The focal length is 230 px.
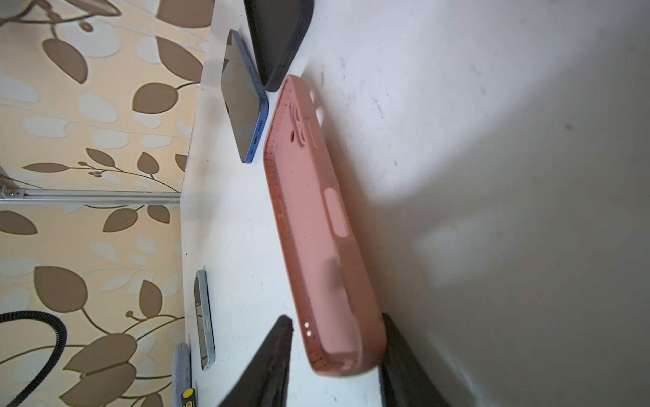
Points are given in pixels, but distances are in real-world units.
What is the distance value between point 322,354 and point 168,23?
1.893ft

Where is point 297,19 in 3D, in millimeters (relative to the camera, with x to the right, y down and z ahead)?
(-23, -105, 143)

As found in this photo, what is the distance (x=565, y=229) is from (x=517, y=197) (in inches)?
0.48

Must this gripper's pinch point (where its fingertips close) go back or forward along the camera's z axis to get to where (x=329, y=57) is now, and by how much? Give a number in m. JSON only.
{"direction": "forward", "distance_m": 0.034}

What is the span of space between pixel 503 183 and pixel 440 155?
0.021 m

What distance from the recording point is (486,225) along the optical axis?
0.070m

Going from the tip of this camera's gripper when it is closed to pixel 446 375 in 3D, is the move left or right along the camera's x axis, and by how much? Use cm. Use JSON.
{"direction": "right", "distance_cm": 4.0}

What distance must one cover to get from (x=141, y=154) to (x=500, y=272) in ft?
2.824

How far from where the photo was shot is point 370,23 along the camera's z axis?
0.341 feet

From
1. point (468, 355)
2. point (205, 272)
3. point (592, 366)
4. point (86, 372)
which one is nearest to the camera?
point (592, 366)

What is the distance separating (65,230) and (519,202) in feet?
3.448

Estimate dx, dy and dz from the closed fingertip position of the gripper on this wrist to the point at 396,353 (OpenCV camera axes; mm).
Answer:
(21, -5, -23)

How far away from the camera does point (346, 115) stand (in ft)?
0.379

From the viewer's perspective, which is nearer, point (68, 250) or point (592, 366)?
point (592, 366)

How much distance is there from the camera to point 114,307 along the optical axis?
26.12 inches

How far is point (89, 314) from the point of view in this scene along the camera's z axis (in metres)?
0.630

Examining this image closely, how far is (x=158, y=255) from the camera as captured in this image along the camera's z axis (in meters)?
0.775

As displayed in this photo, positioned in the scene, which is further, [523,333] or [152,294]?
[152,294]

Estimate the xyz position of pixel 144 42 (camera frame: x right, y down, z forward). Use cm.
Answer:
(-36.5, -28.1, 44.0)

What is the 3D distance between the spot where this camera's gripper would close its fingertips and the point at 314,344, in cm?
4.2

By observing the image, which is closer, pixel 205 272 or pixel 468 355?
pixel 468 355

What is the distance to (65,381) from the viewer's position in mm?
562

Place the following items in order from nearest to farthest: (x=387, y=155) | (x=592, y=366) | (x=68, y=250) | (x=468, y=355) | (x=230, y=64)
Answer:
(x=592, y=366) → (x=468, y=355) → (x=387, y=155) → (x=230, y=64) → (x=68, y=250)

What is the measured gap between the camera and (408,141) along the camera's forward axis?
0.292 feet

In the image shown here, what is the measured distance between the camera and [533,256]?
0.201 feet

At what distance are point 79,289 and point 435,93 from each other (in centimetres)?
97.6

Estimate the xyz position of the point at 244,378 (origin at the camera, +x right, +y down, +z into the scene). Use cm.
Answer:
(-2.4, 4.7, 6.3)
